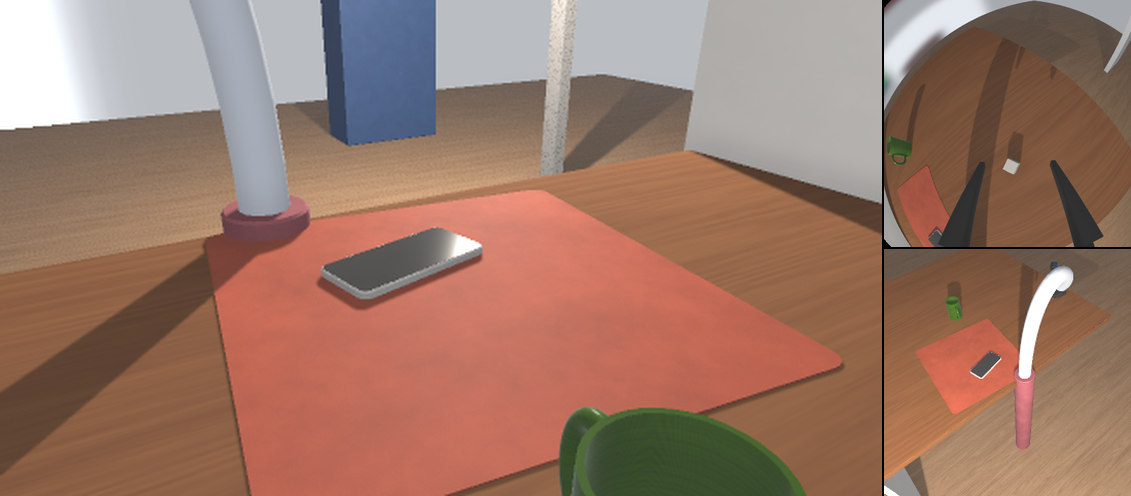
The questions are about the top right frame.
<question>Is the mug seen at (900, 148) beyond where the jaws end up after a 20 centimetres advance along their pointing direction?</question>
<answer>no</answer>
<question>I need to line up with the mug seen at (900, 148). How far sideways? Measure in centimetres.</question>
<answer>left: 41.8 centimetres</answer>
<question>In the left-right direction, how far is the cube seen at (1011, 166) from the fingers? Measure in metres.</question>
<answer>left: 0.010 metres</answer>
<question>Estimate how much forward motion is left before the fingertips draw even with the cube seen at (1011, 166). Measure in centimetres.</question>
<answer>about 4.5 centimetres</answer>
